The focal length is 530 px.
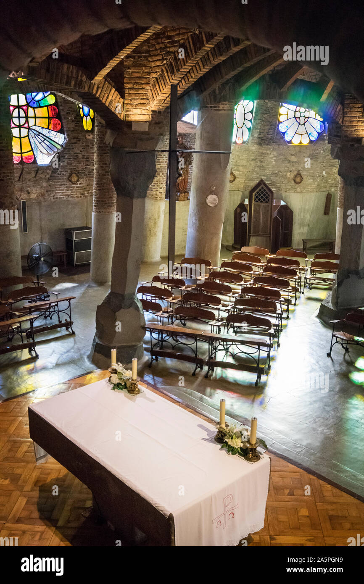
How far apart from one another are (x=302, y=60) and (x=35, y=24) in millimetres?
1811

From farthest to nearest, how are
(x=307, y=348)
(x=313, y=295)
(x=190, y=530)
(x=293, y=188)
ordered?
1. (x=293, y=188)
2. (x=313, y=295)
3. (x=307, y=348)
4. (x=190, y=530)

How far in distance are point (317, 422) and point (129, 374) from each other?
3.30 metres

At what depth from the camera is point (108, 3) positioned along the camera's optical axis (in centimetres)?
383

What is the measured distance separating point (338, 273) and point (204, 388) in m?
5.07

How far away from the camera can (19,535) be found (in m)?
5.20

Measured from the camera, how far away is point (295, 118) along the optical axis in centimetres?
2028

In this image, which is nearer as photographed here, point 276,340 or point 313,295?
point 276,340

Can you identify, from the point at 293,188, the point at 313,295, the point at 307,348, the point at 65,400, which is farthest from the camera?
the point at 293,188

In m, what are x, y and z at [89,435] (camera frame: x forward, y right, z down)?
(5.23, -0.91, 1.42)

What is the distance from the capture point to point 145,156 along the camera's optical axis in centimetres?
921

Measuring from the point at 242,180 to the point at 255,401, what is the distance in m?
14.0

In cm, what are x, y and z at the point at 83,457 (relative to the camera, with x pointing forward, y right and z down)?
(503, -93, 157)

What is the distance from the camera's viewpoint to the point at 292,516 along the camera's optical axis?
18.3ft

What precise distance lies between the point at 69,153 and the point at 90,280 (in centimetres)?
445

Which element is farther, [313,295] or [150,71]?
[313,295]

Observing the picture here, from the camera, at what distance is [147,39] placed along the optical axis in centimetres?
853

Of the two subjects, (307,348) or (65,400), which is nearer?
(65,400)

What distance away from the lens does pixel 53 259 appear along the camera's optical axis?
51.3 feet

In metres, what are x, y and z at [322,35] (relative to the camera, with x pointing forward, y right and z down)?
(2.51, 0.66, -1.21)

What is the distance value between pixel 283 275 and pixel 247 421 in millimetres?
7097

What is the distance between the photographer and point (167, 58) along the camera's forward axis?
857 cm

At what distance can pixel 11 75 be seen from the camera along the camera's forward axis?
11531 millimetres
